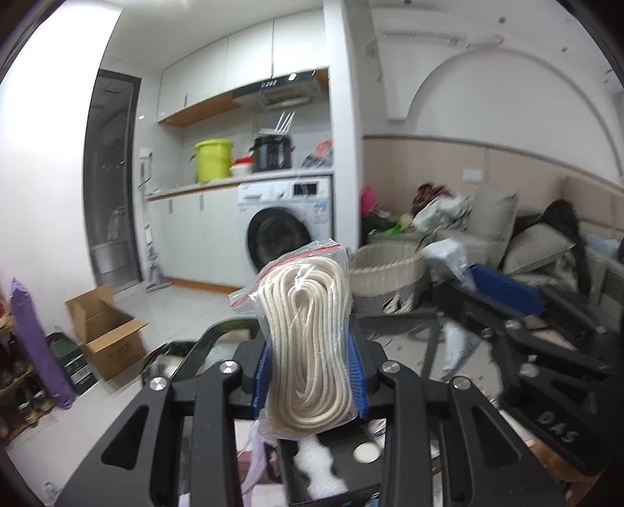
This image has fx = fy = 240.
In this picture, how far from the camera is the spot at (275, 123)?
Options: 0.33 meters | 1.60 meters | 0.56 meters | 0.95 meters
1.60 meters

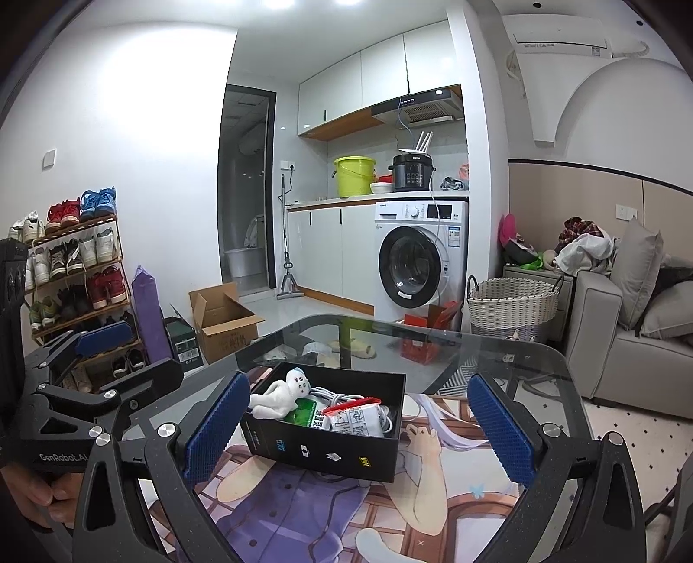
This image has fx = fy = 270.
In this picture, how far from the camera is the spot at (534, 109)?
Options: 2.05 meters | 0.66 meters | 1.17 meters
1.17 meters

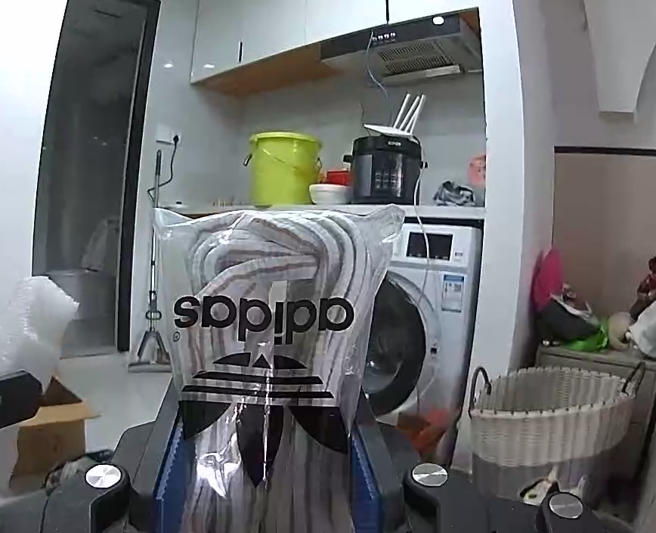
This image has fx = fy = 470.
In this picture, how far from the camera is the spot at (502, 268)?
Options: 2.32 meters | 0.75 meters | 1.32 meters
1.32 meters

